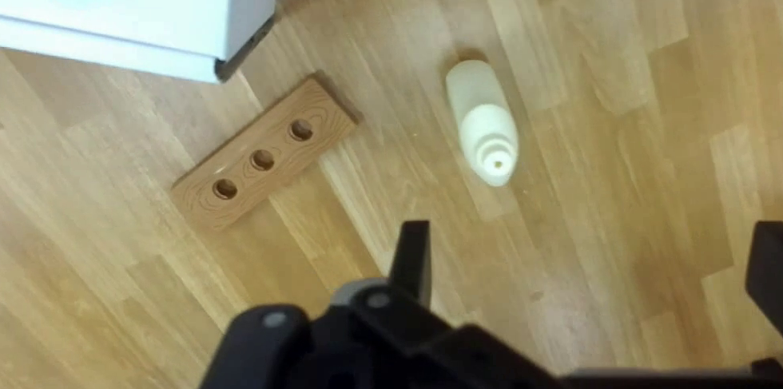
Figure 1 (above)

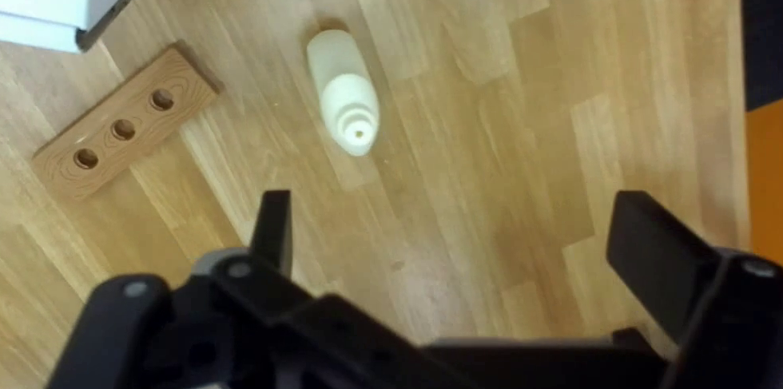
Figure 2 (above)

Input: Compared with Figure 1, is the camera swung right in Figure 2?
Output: yes
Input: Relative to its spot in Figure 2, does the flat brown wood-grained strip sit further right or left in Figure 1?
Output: right
